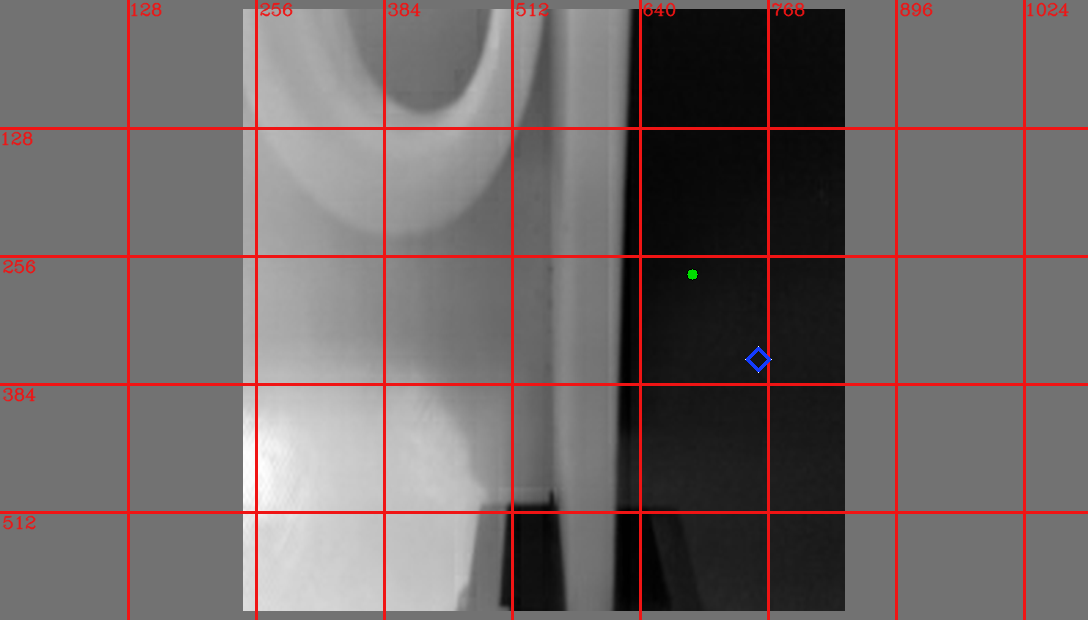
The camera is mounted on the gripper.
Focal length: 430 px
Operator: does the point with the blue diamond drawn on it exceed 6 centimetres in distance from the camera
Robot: Yes
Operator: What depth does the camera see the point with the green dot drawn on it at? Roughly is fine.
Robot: 12 centimetres
